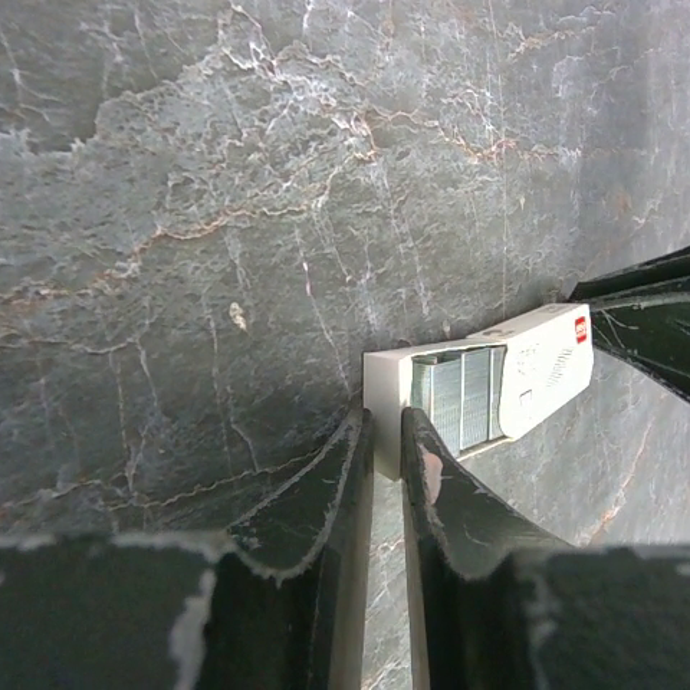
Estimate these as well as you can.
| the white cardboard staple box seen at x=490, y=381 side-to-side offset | Right 29 mm. |
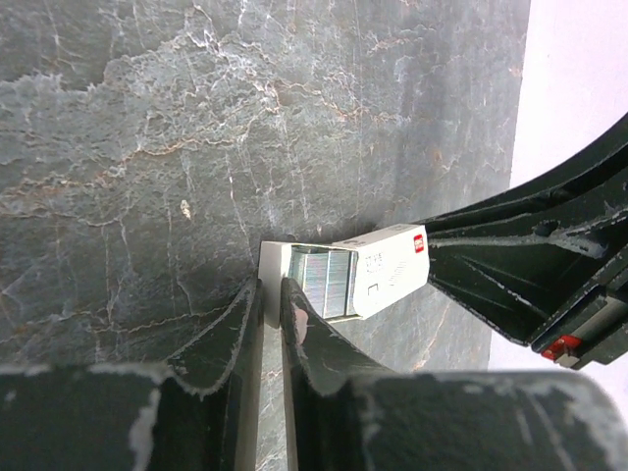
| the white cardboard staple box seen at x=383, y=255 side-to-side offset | Right 48 mm. |
